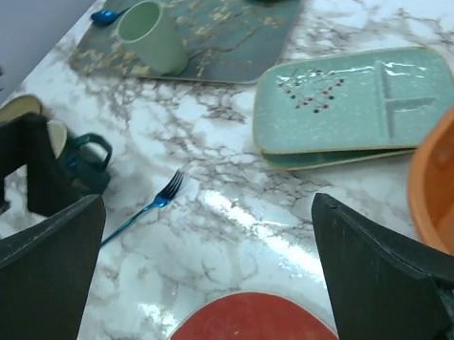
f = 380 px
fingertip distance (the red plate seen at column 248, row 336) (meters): 0.27
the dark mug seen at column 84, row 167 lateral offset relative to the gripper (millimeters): left: 178
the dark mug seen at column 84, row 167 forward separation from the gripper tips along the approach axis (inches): 9
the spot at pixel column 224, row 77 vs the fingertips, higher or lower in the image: higher
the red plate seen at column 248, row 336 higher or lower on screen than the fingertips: lower
